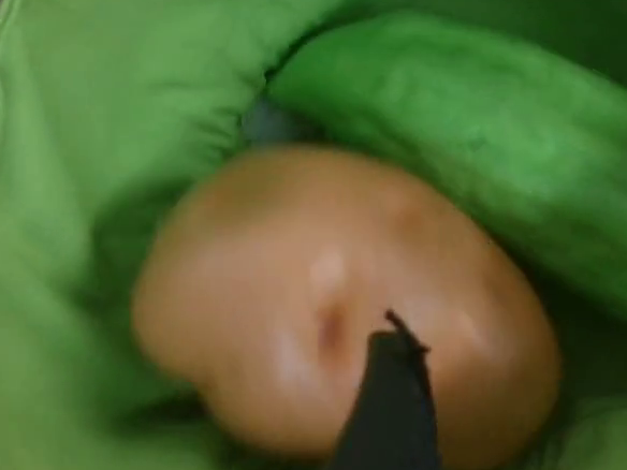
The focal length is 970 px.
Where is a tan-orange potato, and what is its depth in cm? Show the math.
Pixel: (315, 240)
Endpoints: (252, 445), (452, 205)
Size in the image = sqrt((452 - 252)^2 + (445 - 205)^2) = 312 px
Real size: about 6.0 cm
Depth = focal length * real size / size in the image = 970 * 6.0 / 312 = 18.7 cm
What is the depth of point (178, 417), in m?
0.20
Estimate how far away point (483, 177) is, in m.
0.20
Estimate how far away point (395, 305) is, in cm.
17.6
